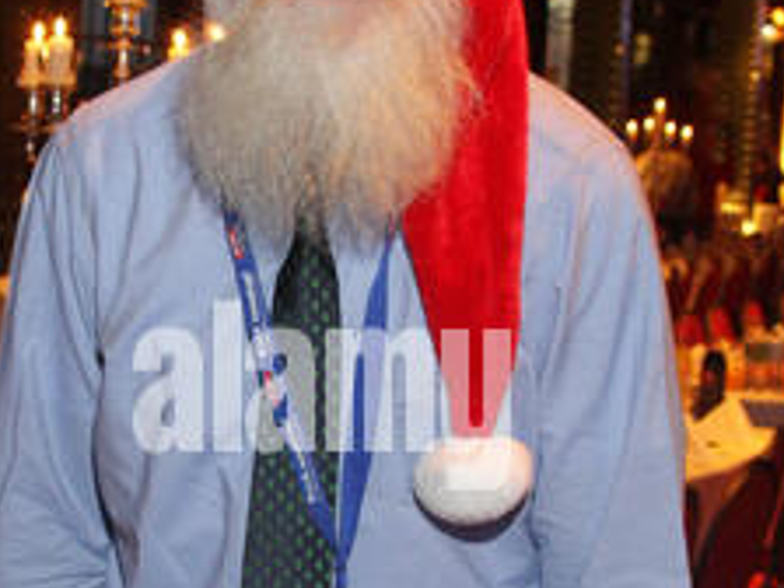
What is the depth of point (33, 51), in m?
5.090
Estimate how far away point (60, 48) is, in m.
4.844
